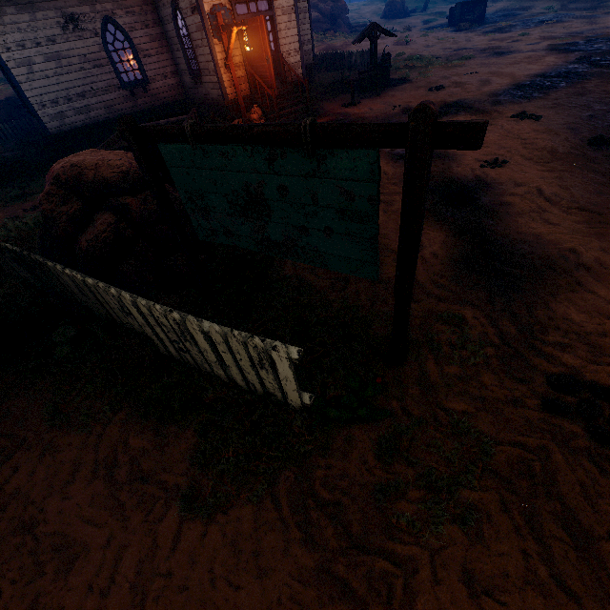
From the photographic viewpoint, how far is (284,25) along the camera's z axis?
39.2 feet

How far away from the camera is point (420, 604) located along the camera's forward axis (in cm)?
195

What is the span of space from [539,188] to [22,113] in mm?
30234

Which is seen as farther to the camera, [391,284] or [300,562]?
[391,284]

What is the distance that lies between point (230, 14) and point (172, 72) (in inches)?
176

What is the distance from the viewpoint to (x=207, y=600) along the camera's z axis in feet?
7.03

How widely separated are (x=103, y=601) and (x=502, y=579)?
9.16ft

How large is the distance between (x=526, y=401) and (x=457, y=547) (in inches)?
55.6

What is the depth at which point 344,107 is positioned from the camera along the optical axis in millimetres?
12477

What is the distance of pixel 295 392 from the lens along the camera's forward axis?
2.83 metres

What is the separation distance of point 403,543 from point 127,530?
2217 mm

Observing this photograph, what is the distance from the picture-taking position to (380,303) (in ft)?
12.9

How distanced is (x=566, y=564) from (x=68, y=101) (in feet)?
58.4

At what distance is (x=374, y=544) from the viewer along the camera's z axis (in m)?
2.22

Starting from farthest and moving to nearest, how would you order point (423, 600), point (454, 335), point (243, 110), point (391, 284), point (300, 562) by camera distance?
point (243, 110) → point (391, 284) → point (454, 335) → point (300, 562) → point (423, 600)

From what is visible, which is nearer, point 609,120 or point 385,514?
point 385,514

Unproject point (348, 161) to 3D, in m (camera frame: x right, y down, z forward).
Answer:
(0.31, -1.04, 2.20)

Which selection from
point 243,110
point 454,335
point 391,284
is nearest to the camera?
point 454,335

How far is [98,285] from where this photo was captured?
3.43m

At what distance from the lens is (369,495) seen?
8.06ft

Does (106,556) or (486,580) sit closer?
(486,580)

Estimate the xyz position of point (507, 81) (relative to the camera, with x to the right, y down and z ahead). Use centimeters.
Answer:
(772, -852, 1162)

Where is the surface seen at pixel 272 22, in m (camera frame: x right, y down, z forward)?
(-1.26, -10.81, 11.67)
